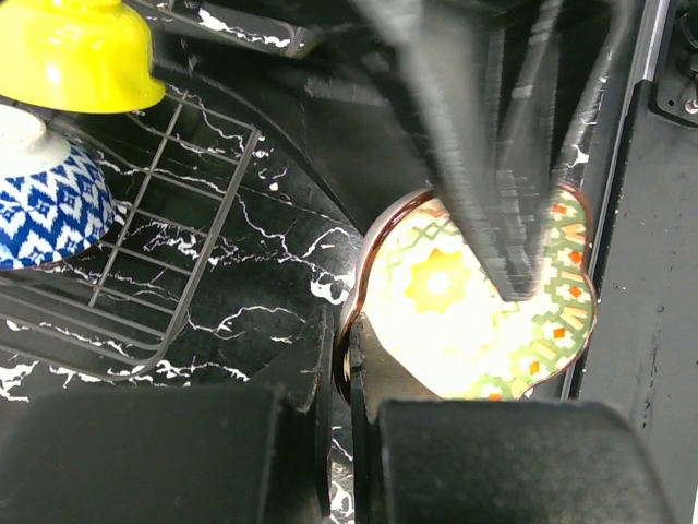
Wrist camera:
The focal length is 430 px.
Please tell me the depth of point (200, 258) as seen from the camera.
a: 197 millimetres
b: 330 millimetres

b

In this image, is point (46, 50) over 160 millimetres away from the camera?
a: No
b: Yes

b

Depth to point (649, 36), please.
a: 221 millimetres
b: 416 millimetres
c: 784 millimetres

b

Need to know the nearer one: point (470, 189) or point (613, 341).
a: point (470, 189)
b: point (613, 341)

a

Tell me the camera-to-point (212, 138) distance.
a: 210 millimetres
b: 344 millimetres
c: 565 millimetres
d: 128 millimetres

b

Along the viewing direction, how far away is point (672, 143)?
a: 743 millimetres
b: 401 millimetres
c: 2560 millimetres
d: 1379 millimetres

b

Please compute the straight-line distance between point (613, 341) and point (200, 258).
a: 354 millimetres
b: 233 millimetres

a

